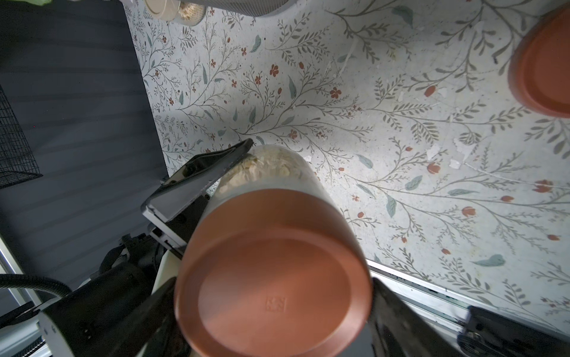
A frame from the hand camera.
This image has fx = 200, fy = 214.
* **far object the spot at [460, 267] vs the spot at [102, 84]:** the spot at [102, 84]
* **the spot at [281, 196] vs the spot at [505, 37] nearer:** the spot at [281, 196]
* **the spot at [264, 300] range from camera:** 7.9 cm
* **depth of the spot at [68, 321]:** 14.6 cm
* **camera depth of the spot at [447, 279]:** 26.1 cm
